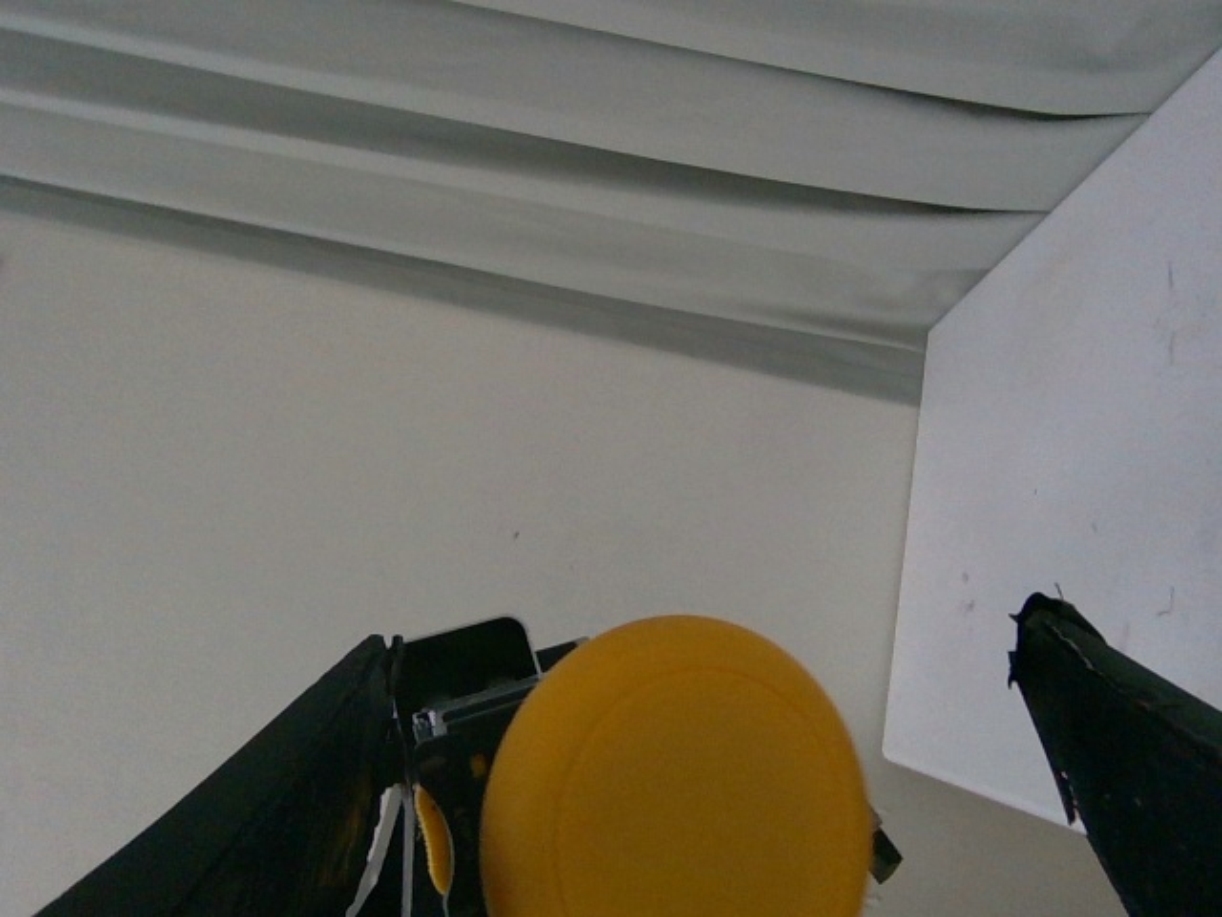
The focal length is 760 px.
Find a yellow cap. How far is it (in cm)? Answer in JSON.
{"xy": [676, 778], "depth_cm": 7.1}
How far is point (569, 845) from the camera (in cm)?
7.0
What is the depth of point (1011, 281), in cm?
68.0
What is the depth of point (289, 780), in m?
0.073
